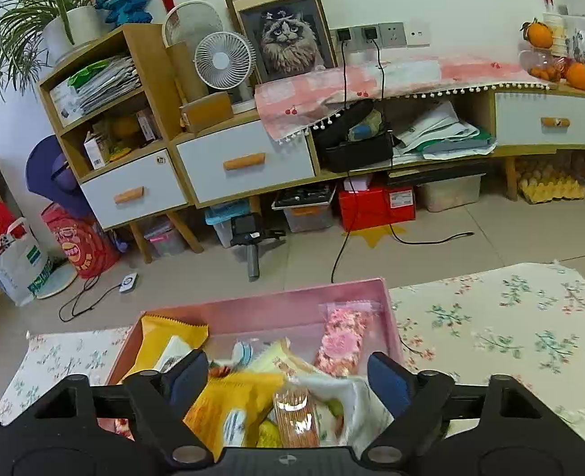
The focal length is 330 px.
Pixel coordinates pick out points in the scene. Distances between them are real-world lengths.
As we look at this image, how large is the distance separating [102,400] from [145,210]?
3.423 ft

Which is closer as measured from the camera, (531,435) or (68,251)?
(531,435)

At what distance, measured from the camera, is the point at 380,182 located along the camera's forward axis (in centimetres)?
97.1

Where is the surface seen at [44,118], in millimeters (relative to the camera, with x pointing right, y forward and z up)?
(-1044, 1065, 547)

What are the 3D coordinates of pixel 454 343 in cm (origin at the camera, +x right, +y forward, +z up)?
(14.2, 25.5, -8.8)

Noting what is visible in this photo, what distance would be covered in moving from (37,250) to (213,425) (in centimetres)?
167.5

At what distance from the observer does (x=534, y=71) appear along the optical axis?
2.670 ft

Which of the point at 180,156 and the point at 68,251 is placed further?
the point at 68,251

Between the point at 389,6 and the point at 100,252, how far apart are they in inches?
55.93

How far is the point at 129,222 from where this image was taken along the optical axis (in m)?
1.050

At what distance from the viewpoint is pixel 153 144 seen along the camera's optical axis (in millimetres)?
958

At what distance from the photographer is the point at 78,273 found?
124.1cm

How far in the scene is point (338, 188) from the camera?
101.2 centimetres

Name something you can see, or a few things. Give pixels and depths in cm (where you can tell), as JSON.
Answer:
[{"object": "pink flowered packet", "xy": [340, 336], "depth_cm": 26.0}, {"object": "yellow packet", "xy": [234, 403], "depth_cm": 17.6}, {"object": "clear biscuit packet", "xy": [294, 416]}]

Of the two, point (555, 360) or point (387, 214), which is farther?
point (387, 214)

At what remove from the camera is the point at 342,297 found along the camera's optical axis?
0.296m

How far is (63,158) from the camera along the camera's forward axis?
98.1cm

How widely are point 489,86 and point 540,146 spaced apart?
269mm
